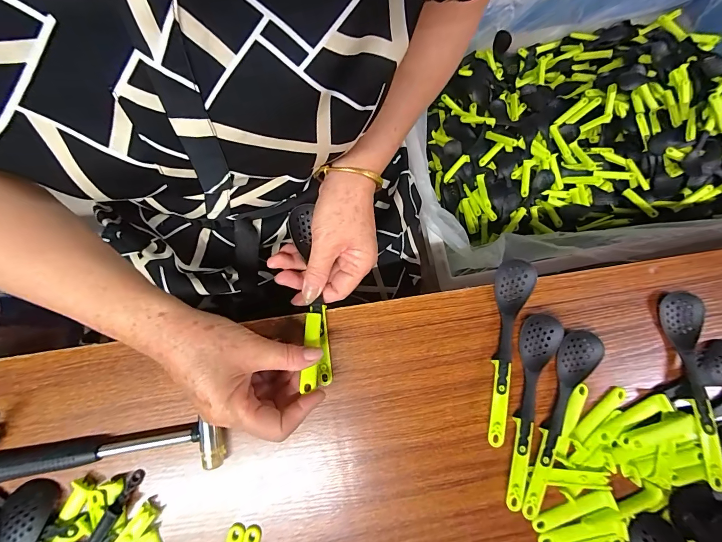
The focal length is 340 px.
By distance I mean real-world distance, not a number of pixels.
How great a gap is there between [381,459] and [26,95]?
0.354 m

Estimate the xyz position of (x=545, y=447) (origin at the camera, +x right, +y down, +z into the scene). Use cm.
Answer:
(17.2, 16.5, 31.6)

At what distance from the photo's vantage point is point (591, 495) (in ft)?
1.023

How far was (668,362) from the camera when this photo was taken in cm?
35.1

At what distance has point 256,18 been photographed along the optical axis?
165 millimetres

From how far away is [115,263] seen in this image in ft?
0.892

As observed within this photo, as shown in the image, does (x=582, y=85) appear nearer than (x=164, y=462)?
No

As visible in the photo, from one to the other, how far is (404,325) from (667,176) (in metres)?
0.746

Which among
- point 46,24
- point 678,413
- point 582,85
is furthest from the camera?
point 582,85

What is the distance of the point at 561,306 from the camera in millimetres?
353

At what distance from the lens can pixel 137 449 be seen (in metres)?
0.316

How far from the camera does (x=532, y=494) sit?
0.305 m

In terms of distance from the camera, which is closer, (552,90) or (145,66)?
(145,66)

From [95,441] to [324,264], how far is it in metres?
0.265

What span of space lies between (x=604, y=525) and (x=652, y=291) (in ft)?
0.768

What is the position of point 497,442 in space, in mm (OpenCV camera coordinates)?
(125, 157, 311)

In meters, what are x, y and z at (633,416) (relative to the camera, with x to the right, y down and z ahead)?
(0.264, 0.140, 0.328)

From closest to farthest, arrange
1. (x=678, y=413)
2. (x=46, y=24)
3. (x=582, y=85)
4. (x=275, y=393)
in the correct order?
(x=46, y=24) → (x=275, y=393) → (x=678, y=413) → (x=582, y=85)

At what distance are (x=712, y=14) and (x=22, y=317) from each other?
163.1 cm

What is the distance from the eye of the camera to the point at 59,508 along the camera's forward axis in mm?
301

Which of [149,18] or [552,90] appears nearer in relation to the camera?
[149,18]

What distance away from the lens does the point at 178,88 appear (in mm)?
175

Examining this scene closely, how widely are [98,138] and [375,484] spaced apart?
338 millimetres
